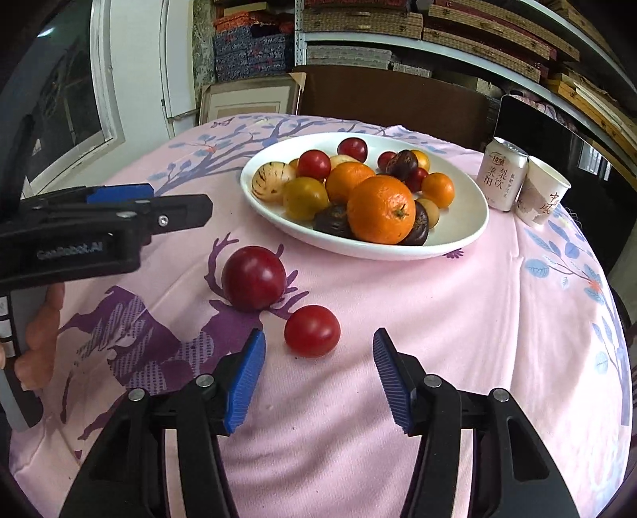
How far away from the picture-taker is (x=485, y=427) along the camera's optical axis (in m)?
0.056

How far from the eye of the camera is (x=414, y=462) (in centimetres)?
9.3

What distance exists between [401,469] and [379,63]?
1.235m

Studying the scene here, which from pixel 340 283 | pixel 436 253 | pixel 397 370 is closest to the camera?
pixel 397 370

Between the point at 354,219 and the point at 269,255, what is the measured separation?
0.182 ft

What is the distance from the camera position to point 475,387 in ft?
0.388

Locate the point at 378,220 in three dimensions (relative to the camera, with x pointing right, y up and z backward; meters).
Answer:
(0.033, 0.029, -0.135)

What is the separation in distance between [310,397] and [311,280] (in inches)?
3.21

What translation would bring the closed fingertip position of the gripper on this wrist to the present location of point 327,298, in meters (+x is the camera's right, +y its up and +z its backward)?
(0.004, 0.019, -0.034)

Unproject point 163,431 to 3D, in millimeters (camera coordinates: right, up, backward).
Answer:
(-54, -55, -58)

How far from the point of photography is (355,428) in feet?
0.356

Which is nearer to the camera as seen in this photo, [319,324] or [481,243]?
[319,324]

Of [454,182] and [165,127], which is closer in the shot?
[454,182]

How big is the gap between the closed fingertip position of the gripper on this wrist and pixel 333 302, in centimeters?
3.7

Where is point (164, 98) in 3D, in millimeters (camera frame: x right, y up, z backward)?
(-845, 941, -878)

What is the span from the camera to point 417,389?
0.074 meters

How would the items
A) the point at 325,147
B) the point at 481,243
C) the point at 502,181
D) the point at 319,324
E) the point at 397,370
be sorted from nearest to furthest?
the point at 397,370
the point at 319,324
the point at 481,243
the point at 502,181
the point at 325,147

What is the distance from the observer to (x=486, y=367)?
0.126 metres

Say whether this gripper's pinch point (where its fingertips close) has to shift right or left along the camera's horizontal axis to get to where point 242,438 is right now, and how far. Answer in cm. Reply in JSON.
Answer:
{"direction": "left", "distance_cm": 4.2}

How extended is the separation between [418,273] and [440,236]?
1.91 inches

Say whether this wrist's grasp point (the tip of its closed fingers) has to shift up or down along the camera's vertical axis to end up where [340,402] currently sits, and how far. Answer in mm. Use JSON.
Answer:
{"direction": "down", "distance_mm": 33}

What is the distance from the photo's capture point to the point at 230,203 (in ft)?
0.784

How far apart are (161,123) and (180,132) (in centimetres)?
15.6

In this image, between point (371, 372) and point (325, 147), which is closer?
point (371, 372)

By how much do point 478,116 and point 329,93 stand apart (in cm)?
65.5

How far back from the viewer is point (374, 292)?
0.167m

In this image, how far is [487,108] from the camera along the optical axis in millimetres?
649
